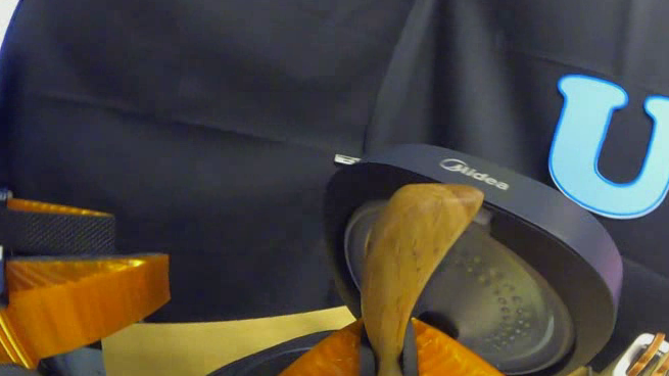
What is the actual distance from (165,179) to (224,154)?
20.8cm

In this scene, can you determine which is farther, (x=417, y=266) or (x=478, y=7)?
(x=478, y=7)

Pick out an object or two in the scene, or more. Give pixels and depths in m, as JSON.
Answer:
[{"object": "table", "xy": [160, 370], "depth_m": 0.433}, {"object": "lid", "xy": [537, 247], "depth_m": 0.114}, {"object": "wooden spoon", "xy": [410, 256], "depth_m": 0.103}]

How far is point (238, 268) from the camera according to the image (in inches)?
46.30

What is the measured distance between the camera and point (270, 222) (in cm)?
110.2

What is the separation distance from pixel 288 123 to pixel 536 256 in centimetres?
91.6

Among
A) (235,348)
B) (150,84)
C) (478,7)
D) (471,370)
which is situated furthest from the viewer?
(150,84)

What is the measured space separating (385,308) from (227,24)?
90.8 cm

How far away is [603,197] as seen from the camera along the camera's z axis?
51.2 cm

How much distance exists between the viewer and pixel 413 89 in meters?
0.815

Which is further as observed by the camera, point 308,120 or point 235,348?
point 308,120

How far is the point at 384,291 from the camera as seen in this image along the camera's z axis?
0.108 meters

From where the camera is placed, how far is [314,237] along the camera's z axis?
3.425ft

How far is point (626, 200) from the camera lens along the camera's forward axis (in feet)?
1.547

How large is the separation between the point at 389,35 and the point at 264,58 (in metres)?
0.363

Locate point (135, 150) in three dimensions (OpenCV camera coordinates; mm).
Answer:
(-595, -113, 836)

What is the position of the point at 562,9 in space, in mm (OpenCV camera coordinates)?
(483, -446, 487)

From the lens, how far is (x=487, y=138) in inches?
26.75
